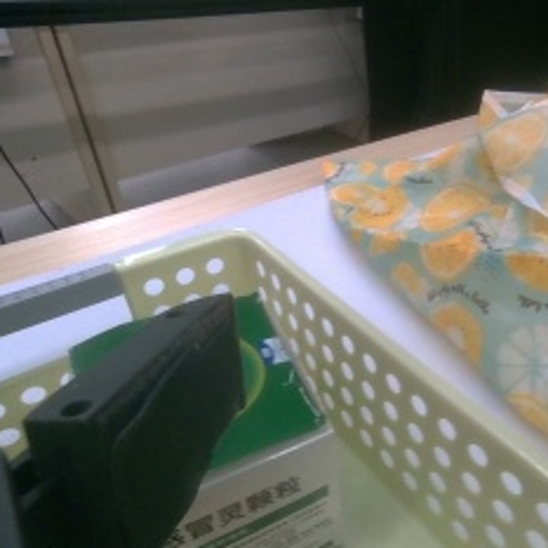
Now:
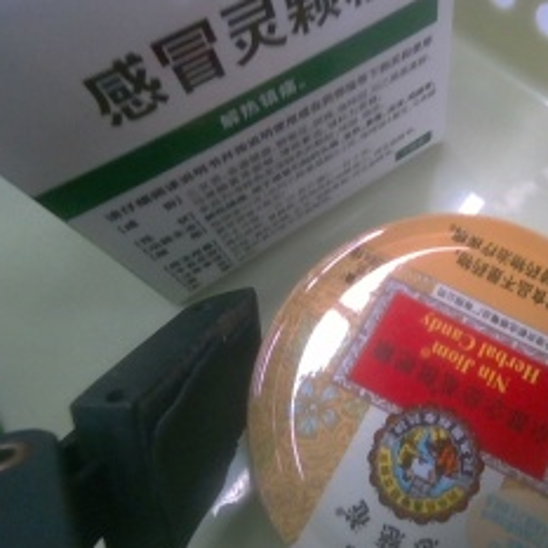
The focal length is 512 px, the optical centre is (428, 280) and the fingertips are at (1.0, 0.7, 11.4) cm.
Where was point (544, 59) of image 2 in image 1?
[409, 497]
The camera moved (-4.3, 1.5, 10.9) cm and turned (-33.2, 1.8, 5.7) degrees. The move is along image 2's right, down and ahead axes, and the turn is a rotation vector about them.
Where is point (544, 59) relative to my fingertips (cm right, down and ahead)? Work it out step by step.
Same point in image 1: (409, 497)
Lens distortion: small
With the camera's turn undone = (409, 497) rotated by (33.2, -1.8, -5.7) degrees = (400, 190)
Disparity in x = 400 - 544 = -144 px
Pixels from centre = 400 - 428 = -28 px
Depth = (focal length · move right - pixels from centre · move ahead) / disparity = (512 · (-4.3) - (-28) · 10.9) / (-144) = (-2201.6 - (-305.2)) / (-144) = -1896.4 / (-144) = 13.2 cm
Right of the camera = (x - centre x) · depth / focal length = (544 - 428) · 13.2 / 512 = 3.0 cm
Down from the camera = (y - centre y) · depth / focal length = (59 - 280) · 13.2 / 512 = -5.7 cm
From the fingertips = (right, down, depth) - fingertips = (3.0, -5.7, 13.2) - (1.0, 0.7, 11.4) = (2.0, -6.4, 1.8) cm
Would closing now pinch that exact spot? no
